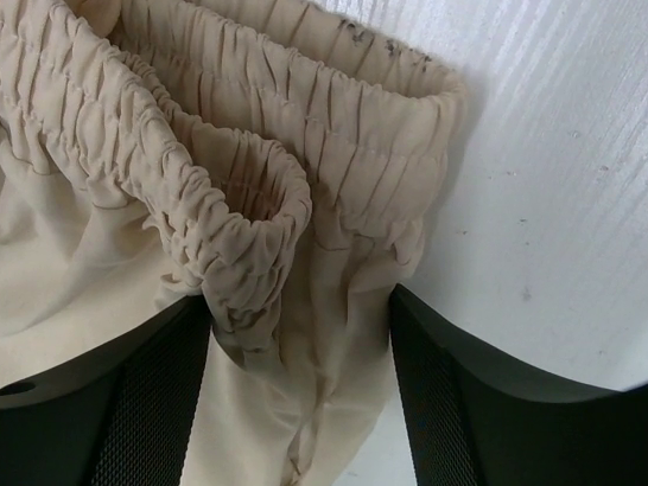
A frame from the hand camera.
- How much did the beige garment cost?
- Can't tell from the photo.
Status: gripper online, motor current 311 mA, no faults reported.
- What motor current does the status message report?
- 311 mA
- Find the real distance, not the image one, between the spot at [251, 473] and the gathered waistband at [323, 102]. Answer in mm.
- 129mm
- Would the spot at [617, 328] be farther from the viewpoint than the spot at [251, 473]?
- No
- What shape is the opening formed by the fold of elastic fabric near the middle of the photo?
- Roughly a rounded loop
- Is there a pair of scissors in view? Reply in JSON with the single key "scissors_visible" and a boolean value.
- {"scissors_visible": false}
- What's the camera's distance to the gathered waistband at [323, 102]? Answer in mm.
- 119mm
